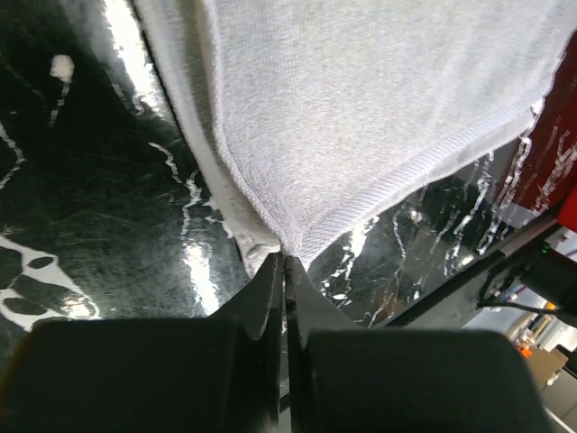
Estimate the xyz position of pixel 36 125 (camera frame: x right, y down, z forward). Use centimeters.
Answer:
(-7.2, -2.7, 9.9)

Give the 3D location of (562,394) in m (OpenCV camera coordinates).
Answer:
(3.119, 2.002, 3.990)

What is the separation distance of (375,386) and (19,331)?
0.489ft

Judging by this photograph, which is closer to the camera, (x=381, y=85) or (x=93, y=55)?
(x=93, y=55)

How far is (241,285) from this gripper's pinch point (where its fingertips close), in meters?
0.047

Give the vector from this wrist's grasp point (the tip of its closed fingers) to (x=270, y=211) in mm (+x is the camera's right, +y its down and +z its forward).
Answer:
(-7, -23, 9)

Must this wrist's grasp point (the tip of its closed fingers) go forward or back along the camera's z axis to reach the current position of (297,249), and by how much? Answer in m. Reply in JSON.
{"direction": "forward", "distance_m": 0.027}

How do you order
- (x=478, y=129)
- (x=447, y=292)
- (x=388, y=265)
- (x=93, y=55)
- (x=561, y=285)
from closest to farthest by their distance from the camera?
(x=93, y=55) < (x=478, y=129) < (x=388, y=265) < (x=447, y=292) < (x=561, y=285)

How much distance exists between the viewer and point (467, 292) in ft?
1.399

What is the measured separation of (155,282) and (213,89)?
86mm

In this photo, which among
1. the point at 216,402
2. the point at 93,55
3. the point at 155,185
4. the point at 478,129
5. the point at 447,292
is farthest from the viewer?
the point at 447,292

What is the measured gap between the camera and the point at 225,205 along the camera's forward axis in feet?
0.494

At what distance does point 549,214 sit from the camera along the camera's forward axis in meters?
0.461

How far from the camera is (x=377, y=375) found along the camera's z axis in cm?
3.1

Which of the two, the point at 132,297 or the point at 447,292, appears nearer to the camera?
the point at 132,297

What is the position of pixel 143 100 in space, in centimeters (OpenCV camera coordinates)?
(-4.7, -3.8, 11.2)

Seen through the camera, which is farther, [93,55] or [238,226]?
[238,226]

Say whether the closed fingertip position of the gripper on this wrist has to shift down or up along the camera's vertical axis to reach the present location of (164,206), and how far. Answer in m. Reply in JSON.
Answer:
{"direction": "up", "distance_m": 0.025}

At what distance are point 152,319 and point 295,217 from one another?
0.137 m

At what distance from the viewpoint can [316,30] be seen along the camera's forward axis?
0.132 meters

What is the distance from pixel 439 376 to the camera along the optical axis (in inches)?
1.22

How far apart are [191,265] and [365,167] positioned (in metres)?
0.100

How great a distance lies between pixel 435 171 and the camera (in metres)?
0.228

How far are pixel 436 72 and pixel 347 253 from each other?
116mm

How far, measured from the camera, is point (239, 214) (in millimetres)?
155

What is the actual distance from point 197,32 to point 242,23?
1.6 centimetres

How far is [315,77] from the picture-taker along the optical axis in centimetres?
14.2
